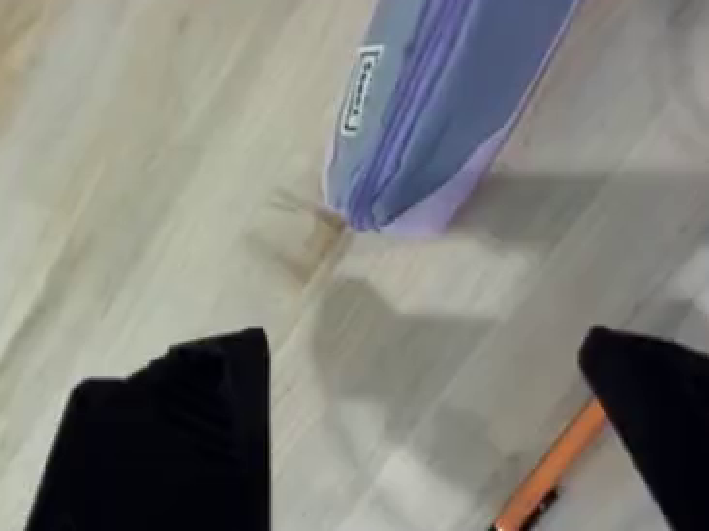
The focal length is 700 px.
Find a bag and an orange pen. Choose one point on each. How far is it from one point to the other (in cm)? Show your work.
Bag: pixel (456, 78), depth: about 26.8 cm
Orange pen: pixel (547, 473), depth: about 34.0 cm
Offset across the image: about 18.0 cm
Depth offset = 34.0 - 26.8 = 7.2 cm
Distance = sqrt(offset across the image^2 + depth offset^2) = sqrt(18.0^2 + 7.2^2) = 19.4 cm
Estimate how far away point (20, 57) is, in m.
0.44
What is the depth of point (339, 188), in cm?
31.2
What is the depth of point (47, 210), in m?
0.44
